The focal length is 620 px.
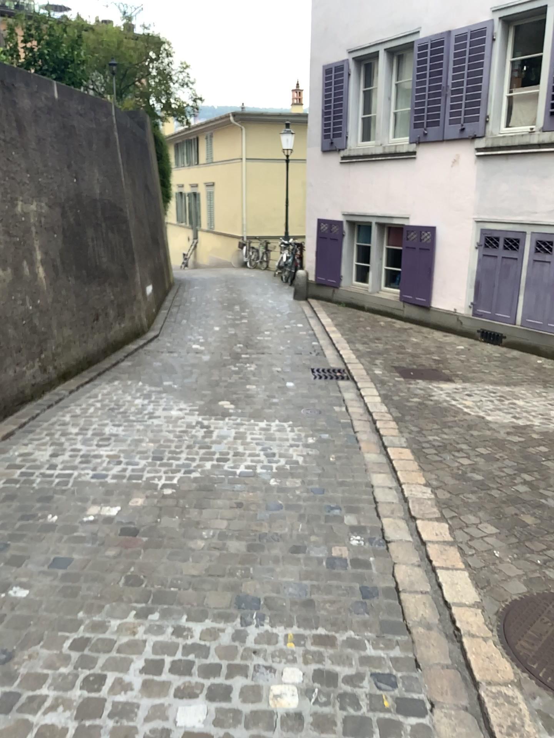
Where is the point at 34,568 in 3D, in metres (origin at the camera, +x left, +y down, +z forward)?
(1.04, 0.89, 2.66)

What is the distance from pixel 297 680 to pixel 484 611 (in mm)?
838

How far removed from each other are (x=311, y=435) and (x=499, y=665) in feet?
8.01

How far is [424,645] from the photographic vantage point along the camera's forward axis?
228 cm

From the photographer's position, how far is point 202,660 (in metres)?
2.15

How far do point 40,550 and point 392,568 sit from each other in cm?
159

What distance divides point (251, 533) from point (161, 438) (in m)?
1.46

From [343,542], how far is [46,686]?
147 cm

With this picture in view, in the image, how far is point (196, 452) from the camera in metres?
4.07

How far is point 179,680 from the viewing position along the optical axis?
2.06 m

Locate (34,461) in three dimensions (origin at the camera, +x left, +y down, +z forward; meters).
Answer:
(1.48, 0.62, 3.81)

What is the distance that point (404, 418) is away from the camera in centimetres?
481

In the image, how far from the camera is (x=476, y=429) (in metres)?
4.64

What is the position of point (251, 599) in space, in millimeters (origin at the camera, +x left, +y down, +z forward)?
(101, 968, 2514)

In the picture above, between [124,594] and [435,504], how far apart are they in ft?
5.61

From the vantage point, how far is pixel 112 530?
3.00 meters

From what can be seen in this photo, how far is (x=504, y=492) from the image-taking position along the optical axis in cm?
356

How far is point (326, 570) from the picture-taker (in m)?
2.75
